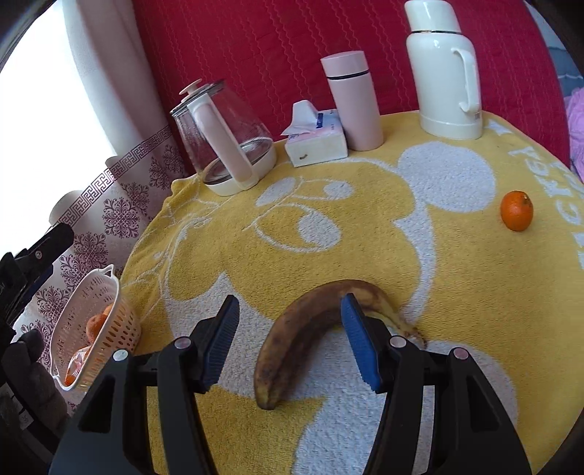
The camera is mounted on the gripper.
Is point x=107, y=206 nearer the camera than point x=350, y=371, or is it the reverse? Point x=350, y=371.
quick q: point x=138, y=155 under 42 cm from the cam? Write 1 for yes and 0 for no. 0
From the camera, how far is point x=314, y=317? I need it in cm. Roughly 14.7 cm.
